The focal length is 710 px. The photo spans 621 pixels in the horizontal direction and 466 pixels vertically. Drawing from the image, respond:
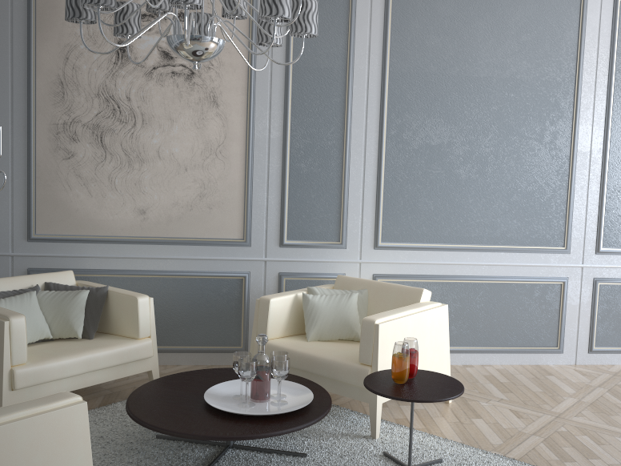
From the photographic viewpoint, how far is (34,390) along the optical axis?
127 inches

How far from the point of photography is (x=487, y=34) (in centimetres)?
433

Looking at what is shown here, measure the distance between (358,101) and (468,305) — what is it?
4.82 ft

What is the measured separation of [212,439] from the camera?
2693 mm

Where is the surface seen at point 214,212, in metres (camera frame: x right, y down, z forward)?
(-0.58, -0.12, 4.30)

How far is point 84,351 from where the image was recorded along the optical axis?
135 inches

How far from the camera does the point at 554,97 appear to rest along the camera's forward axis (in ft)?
14.5

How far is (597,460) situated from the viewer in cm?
312

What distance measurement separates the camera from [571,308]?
180 inches

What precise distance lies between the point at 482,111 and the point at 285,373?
2.26m

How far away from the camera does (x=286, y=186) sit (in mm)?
4321

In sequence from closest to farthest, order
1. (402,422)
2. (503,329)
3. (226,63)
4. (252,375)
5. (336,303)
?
1. (252,375)
2. (402,422)
3. (336,303)
4. (226,63)
5. (503,329)

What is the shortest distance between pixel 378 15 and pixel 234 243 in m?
1.63

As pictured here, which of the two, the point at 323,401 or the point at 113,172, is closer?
the point at 323,401

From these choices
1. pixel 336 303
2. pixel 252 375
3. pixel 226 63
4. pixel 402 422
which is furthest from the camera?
pixel 226 63

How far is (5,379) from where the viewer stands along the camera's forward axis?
3128 mm

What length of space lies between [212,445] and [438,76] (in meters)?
2.55

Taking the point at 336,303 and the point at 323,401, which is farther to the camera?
the point at 336,303

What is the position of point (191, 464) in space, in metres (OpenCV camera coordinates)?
(-0.49, 0.96, 2.97)

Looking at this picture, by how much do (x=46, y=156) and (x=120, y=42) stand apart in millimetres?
784

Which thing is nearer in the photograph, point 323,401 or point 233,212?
point 323,401

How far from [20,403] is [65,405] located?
0.12m

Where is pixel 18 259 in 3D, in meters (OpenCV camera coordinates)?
(-1.70, 0.16, 4.23)
